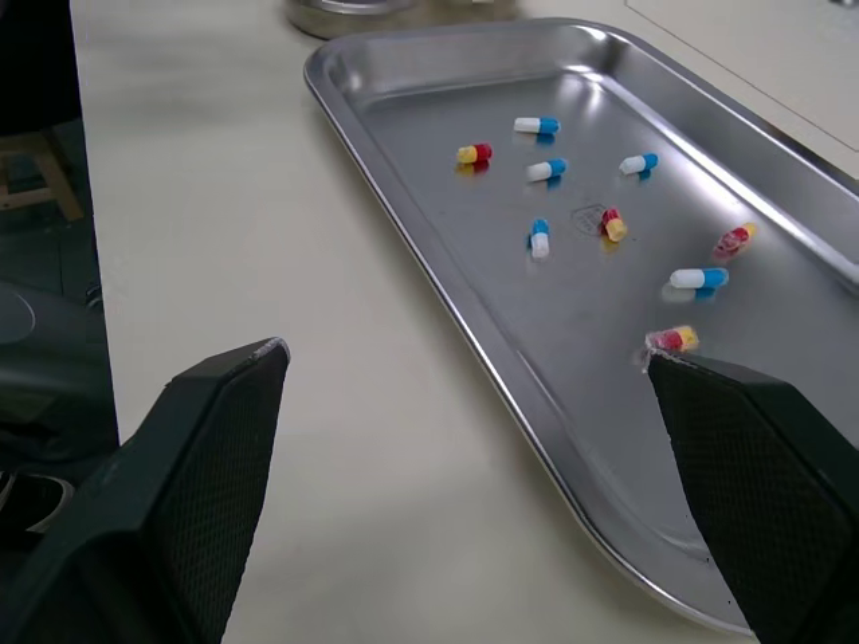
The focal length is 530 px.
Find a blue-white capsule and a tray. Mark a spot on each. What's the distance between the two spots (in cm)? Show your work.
Blue-white capsule: at (687, 278), depth: about 20.9 cm
Tray: at (556, 328), depth: about 19.3 cm
Gap across the image: about 6.1 cm
Depth gap = 20.9 - 19.3 = 1.6 cm
Straight-line distance = sqrt(gap across the image^2 + depth gap^2) = sqrt(6.1^2 + 1.6^2) = 6.3 cm
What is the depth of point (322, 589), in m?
0.131
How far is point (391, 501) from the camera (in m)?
0.149
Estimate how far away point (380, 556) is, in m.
0.139
